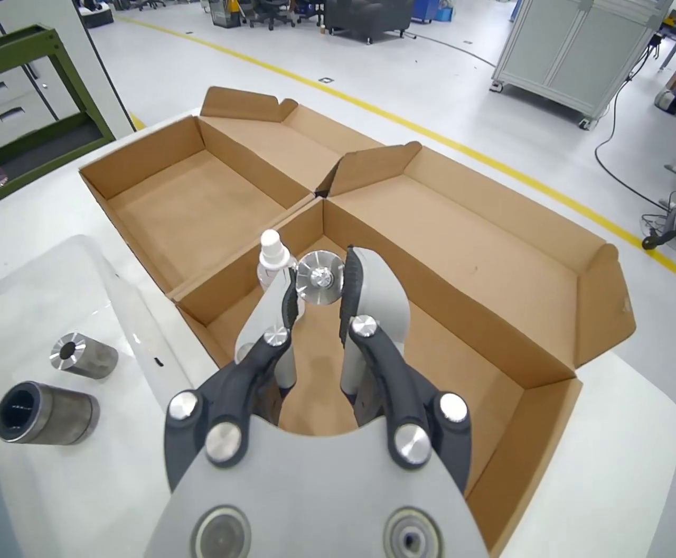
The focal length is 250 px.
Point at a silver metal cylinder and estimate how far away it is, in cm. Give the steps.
Position in the image: (76, 353)
Edge pixels: (79, 375), (89, 337)
Size in pixels = √((89 - 79)² + (375 - 337)²) = 39 px
Physical size ≈ 3.9 cm
Depth = focal length × physical size / size in pixels = 250 × 3.9 / 39 = 25.0 cm
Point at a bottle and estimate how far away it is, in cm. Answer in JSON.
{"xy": [275, 256], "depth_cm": 20.3}
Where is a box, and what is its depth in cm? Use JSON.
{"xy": [191, 192], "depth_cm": 42.7}
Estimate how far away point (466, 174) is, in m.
0.406
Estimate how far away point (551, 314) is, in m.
0.252
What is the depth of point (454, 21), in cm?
351.4
